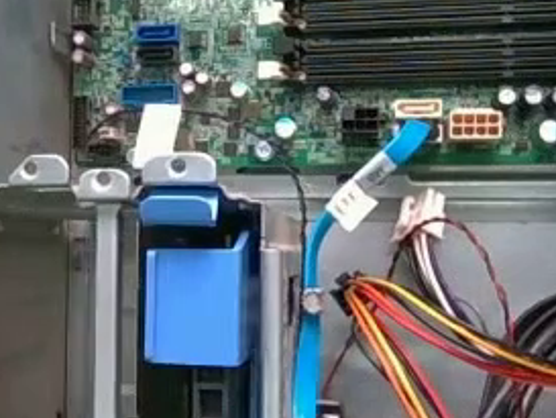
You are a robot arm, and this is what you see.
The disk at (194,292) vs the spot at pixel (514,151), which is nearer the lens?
the disk at (194,292)
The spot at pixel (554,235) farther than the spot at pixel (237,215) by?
By about 13.5 cm.
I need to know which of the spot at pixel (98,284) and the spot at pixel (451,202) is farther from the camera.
Probably the spot at pixel (451,202).
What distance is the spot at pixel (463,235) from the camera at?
I'd say 32.7 cm.
